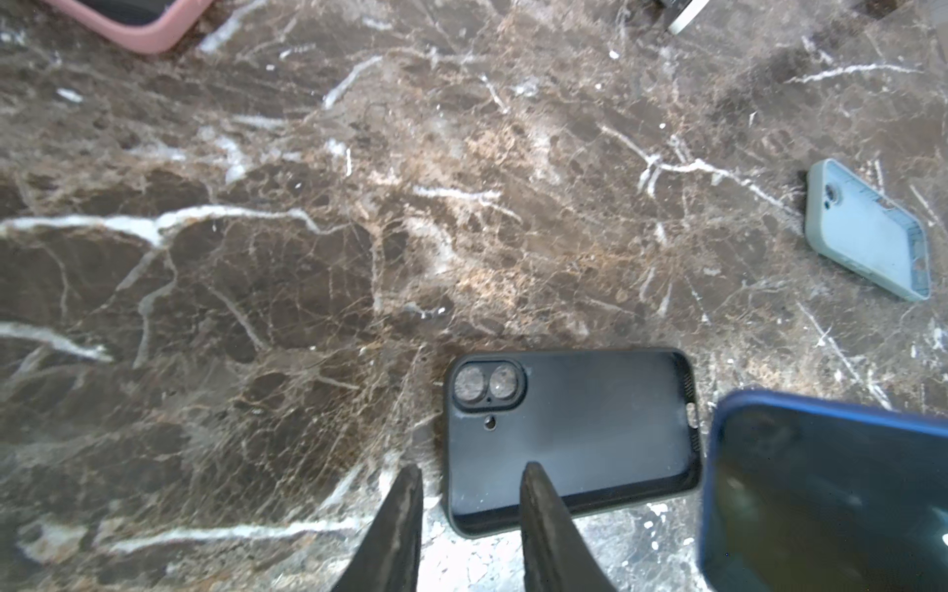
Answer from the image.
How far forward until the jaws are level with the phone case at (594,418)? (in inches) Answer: Roughly 2.7 inches.
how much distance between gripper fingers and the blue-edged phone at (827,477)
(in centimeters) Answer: About 9.4 centimeters from the blue-edged phone at (827,477).
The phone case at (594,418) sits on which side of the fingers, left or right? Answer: Going by the photo, right.
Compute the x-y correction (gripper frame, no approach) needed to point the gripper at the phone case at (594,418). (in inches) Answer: Shift 2.7 inches to the right and 1.9 inches down.
